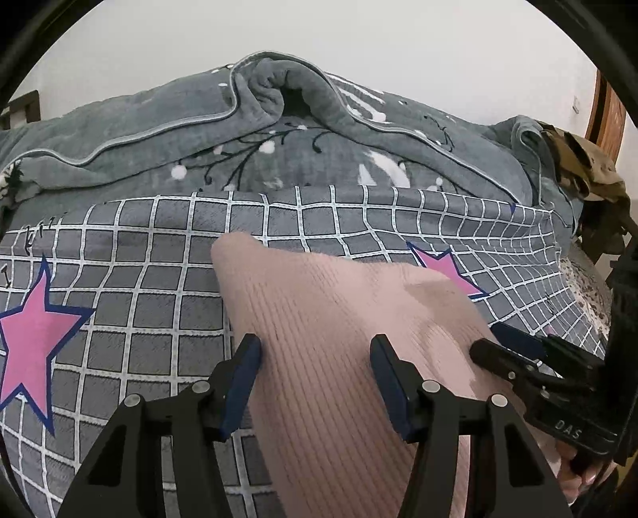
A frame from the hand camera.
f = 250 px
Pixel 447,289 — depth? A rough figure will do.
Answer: The camera is separated from pixel 447,289 by 194 mm.
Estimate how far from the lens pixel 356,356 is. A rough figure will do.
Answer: The camera's distance to pixel 356,356 comes out to 120 mm.
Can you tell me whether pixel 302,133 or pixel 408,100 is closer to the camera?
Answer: Measured from the camera, the closer of pixel 302,133 and pixel 408,100 is pixel 302,133.
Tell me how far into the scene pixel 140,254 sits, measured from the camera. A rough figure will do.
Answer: The z-distance from the camera to pixel 140,254 is 205 mm.
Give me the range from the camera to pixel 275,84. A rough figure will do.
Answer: The range from the camera to pixel 275,84 is 231 mm.
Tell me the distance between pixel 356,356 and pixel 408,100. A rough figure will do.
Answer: Pixel 356,356 and pixel 408,100 are 644 mm apart.
